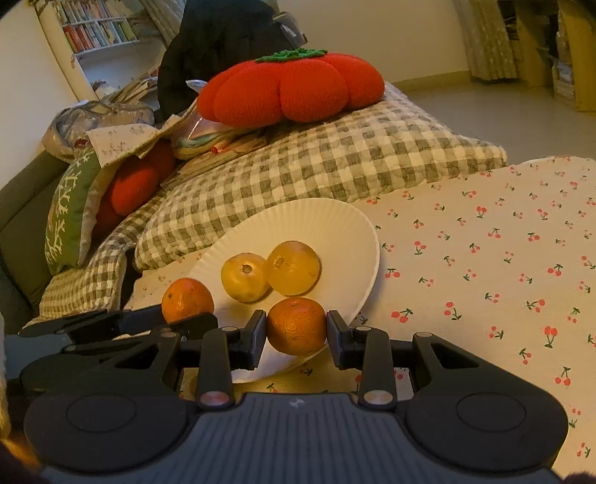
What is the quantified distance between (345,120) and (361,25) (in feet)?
6.21

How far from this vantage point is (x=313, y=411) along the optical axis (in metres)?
0.05

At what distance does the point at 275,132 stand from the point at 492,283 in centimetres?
44.6

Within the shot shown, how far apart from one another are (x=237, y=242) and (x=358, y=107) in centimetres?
30.7

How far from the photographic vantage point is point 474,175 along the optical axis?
276mm

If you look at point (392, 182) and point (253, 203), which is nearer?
point (392, 182)

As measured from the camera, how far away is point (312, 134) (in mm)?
388

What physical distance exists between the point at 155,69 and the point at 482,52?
7.937 feet

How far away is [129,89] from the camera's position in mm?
1037

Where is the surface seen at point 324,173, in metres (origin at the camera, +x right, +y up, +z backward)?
(0.036, 0.100, -0.337)

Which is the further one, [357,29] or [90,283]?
[357,29]

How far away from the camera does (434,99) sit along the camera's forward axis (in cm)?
147.5

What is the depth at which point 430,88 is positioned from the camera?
1662 millimetres

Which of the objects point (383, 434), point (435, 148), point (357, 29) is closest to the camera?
point (383, 434)

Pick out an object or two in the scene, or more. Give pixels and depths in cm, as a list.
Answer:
- red tomato-shaped pillow (294, 89): 37.5 cm
- checked cushion (335, 156): 33.6 cm

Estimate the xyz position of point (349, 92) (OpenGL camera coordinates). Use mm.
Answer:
(88, 260, -391)

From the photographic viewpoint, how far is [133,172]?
0.54 metres

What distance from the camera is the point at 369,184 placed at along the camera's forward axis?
1.069 ft
